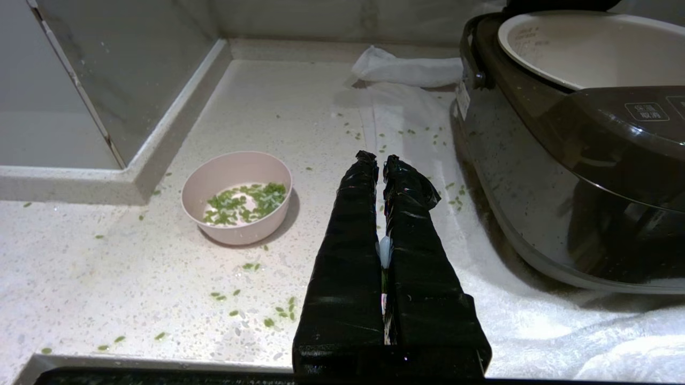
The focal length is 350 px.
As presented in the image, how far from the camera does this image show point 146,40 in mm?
434

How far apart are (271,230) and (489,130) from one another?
10.09 inches

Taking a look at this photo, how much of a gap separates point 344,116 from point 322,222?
0.760ft

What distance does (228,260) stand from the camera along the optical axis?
14.59 inches

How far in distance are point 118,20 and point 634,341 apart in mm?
608

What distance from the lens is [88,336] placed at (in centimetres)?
31.0

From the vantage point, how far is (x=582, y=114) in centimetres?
23.6

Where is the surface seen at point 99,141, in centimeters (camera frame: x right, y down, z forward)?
(-26.7, -6.3, 37.2)

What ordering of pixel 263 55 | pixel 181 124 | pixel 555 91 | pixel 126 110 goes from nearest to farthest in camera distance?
pixel 555 91, pixel 126 110, pixel 181 124, pixel 263 55

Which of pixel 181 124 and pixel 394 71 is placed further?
pixel 394 71

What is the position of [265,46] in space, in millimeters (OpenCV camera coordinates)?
(-163, -312, 701)

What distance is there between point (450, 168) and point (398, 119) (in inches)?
5.29

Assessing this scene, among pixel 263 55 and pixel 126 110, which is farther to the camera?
pixel 263 55

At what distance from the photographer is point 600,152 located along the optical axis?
23.1cm

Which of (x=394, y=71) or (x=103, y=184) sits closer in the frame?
(x=103, y=184)

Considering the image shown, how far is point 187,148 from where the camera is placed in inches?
19.73

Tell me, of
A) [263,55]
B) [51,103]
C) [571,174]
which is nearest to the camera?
[571,174]

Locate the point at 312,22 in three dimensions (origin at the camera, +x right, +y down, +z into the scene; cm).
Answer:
(-6.6, -34.9, 67.7)

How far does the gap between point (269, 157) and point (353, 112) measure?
0.713 feet

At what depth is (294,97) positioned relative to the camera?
2.006ft

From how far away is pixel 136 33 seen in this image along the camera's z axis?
411mm

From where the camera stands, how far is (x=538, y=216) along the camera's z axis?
0.959 feet

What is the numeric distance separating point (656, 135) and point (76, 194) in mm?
549
